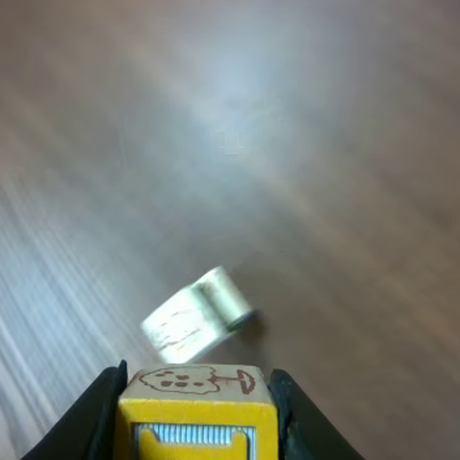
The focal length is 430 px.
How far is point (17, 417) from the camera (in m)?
0.309
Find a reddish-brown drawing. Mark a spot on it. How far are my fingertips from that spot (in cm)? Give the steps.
Where the fingertips would meet: pixel (196, 389), depth ≈ 9.5 cm
Reddish-brown drawing: pixel (182, 379), depth ≈ 8.9 cm
Forward = object depth − fingertip depth = 8.9 − 9.5 = -0.6 cm
Right of the fingertips ≈ -0.3 cm
Down from the fingertips ≈ -0.4 cm
Straight-line distance = √(forward² + right² + down²) = √((-0.6)² + (-0.3)² + (-0.4)²) = 0.8 cm
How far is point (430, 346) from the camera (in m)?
0.223
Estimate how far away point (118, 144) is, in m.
0.307
